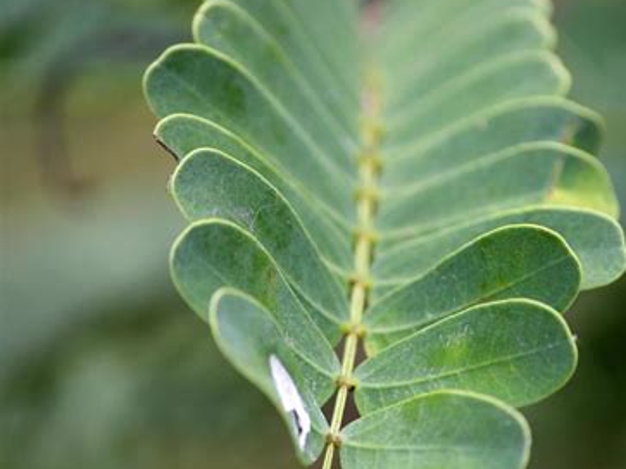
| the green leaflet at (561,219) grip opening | 1 cm |
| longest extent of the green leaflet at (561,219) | 2 cm |
